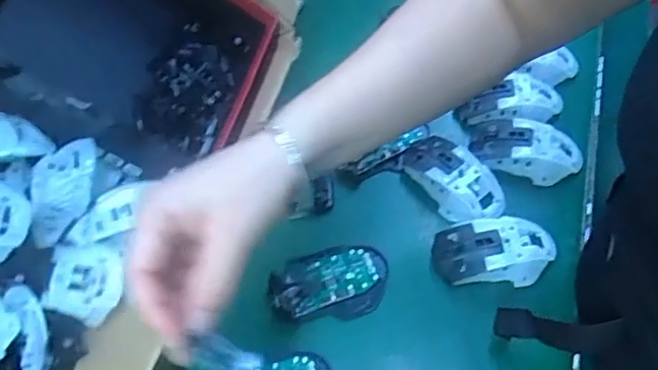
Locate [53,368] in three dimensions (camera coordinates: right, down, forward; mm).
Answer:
(-231, 154, 476)

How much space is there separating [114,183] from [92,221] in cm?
6.8

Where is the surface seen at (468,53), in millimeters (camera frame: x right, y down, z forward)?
(90, -85, 365)

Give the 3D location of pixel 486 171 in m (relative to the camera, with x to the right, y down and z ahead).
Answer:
(0.161, -0.014, 0.579)

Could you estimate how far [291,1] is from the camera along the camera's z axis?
1077 mm

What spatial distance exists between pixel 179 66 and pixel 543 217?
402mm

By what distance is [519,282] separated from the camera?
1.765ft

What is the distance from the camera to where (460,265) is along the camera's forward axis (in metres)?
0.531

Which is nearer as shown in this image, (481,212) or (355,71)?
(355,71)

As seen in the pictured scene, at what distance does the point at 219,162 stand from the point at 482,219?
323 mm

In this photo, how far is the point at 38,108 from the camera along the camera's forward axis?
1.687 ft

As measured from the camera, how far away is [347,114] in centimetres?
34.9

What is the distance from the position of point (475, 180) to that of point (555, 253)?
10.3cm

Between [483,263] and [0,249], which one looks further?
[483,263]

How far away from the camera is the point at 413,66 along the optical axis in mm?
360

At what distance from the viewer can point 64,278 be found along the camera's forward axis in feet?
1.532

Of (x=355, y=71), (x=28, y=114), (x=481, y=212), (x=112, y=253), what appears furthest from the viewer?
(x=481, y=212)

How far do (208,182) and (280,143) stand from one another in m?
0.049

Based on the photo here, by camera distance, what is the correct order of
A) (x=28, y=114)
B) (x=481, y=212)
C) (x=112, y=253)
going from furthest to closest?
(x=481, y=212)
(x=28, y=114)
(x=112, y=253)

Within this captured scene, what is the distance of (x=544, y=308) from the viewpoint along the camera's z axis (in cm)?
53.7

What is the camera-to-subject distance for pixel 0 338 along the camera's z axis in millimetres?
467

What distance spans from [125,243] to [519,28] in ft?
1.163

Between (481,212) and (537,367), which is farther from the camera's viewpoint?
(481,212)
